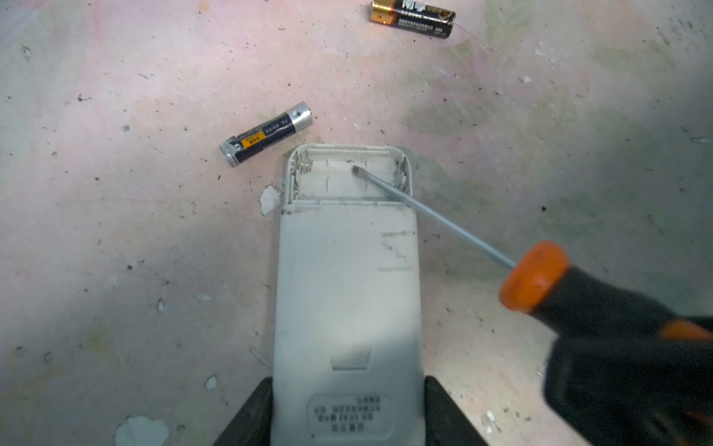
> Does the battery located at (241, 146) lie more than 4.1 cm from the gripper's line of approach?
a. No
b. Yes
b. Yes
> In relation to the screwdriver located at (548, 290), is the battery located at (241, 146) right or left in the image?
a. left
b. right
a. left
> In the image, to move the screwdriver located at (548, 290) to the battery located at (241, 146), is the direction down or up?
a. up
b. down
a. up
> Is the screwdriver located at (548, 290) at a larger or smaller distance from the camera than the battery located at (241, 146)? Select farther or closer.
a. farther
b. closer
b. closer
